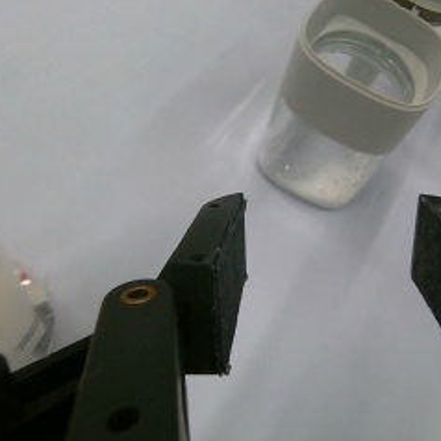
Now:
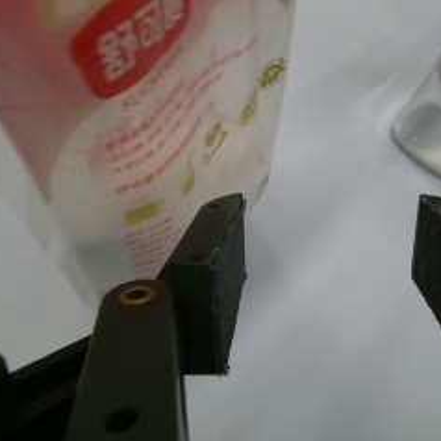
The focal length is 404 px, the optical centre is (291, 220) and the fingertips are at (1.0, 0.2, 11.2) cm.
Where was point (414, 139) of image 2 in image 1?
[286, 168]
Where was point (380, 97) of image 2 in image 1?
[241, 119]
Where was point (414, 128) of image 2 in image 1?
[282, 155]
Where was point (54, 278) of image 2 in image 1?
out of view
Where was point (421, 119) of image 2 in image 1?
[287, 145]
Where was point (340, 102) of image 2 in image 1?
[189, 137]
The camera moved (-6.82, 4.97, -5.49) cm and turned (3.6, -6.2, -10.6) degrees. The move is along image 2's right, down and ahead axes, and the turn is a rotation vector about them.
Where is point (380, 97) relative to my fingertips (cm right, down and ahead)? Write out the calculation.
Match in image 1: (241, 119)
Lens distortion: small
With the camera's turn undone = (241, 119) rotated by (-3.6, 6.2, 10.6) degrees = (302, 143)
Shift in x = 302 - 380 = -78 px
Pixels from centre = 302 - 291 = 11 px
Depth = (focal length × move right - pixels from centre × move ahead) / shift = (404 × (-6.82) - 11 × (-5.49)) / (-78) = (-2755.28 - (-60.39)) / (-78) = -2694.89 / (-78) = 34.5 cm
Right of the camera = (x - centre x) × depth / focal length = (380 - 291) × 34.5 / 404 = 7.6 cm
Down from the camera = (y - centre y) × depth / focal length = (97 - 220) × 34.5 / 404 = -10.5 cm
From the fingertips = (right, down, depth) - fingertips = (7.6, -10.5, 34.5) - (1.0, 0.2, 11.2) = (6.6, -10.7, 23.3) cm
If I closed now, would that point be between the fingertips? no
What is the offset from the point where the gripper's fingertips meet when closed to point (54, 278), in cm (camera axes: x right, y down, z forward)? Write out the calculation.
Match in image 1: out of view, so can't triangulate
Depth ≈ 21.2 cm
Right of the camera = (x - centre x) × depth / focal length = (54 - 291) × 21.2 / 404 = -12.4 cm
Down from the camera = (y - centre y) × depth / focal length = (278 - 220) × 21.2 / 404 = 3.0 cm
From the fingertips = (right, down, depth) - fingertips = (-12.4, 3.0, 21.2) - (1.0, 0.2, 11.2) = (-13.4, 2.8, 10.0) cm
If I closed now, would that point be between the fingertips? no
